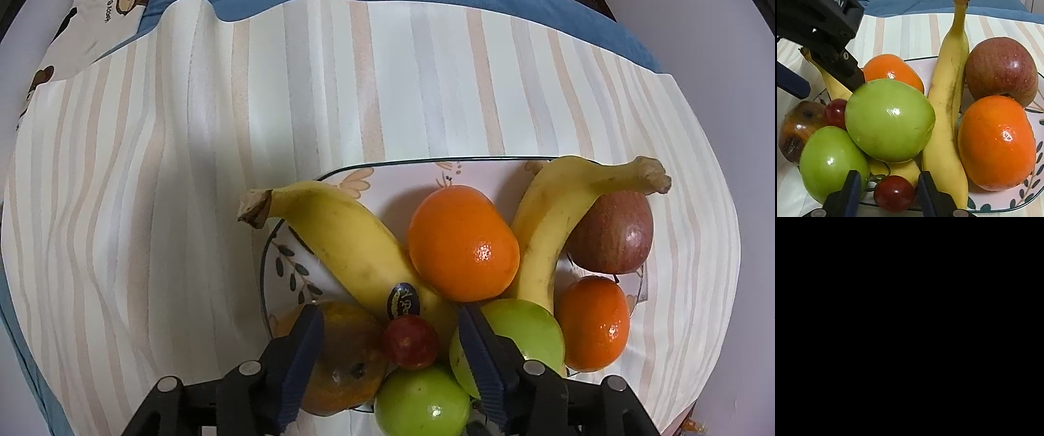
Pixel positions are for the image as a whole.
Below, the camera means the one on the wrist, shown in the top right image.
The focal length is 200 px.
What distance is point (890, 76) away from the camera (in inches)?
6.65

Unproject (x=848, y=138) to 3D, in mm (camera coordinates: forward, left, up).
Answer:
(135, 44, -21)

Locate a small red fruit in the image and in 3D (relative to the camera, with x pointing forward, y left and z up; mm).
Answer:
[835, 111], at (154, 60, -2)

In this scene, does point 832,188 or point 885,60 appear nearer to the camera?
point 832,188

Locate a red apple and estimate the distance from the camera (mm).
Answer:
[1001, 70], 135 mm

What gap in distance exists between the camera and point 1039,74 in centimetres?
16.5

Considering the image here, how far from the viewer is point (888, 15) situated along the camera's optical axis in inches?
12.30

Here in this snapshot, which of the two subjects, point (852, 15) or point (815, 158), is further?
point (815, 158)

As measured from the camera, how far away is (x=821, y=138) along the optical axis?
0.129 m

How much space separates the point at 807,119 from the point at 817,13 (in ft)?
0.344

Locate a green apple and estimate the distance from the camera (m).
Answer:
[832,160], 0.121 m

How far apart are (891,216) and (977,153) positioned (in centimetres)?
8.2

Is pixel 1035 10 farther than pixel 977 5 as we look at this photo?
Yes

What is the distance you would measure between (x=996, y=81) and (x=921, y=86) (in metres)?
0.069

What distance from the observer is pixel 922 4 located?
1.100 metres

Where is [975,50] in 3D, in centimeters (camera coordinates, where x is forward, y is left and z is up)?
(15.7, -5.5, 5.0)

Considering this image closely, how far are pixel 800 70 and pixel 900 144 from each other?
0.225 meters

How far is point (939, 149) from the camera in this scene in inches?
5.12

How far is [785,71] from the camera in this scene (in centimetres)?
14.5

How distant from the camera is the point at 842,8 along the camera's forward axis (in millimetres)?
78
